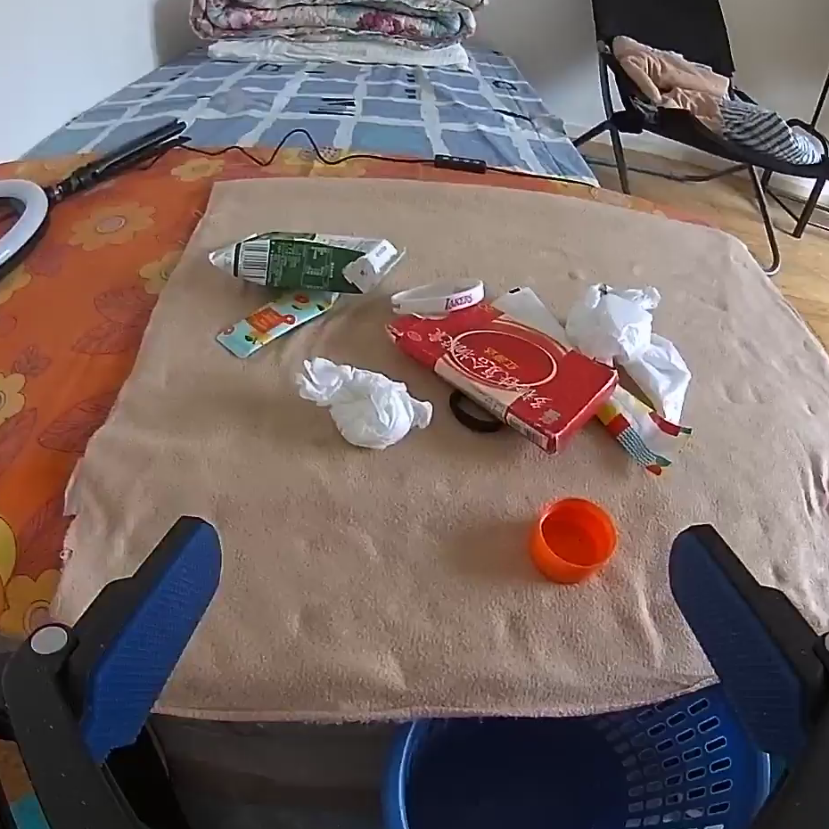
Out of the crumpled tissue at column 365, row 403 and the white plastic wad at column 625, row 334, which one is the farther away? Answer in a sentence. Measured from the camera, the farther of the crumpled tissue at column 365, row 403 and the white plastic wad at column 625, row 334 is the white plastic wad.
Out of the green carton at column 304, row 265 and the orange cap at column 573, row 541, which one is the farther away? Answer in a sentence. Measured from the camera, the farther of the green carton at column 304, row 265 and the orange cap at column 573, row 541 is the green carton.
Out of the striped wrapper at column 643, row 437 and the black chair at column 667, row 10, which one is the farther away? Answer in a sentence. Measured from the camera, the farther of the striped wrapper at column 643, row 437 and the black chair at column 667, row 10 is the black chair.
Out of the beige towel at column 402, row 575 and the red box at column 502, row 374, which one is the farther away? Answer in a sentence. Measured from the camera, the farther of the beige towel at column 402, row 575 and the red box at column 502, row 374 is the red box.
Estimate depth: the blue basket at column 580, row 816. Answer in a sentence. The blue basket at column 580, row 816 appears at a camera distance of 380 mm.
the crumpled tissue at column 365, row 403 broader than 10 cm no
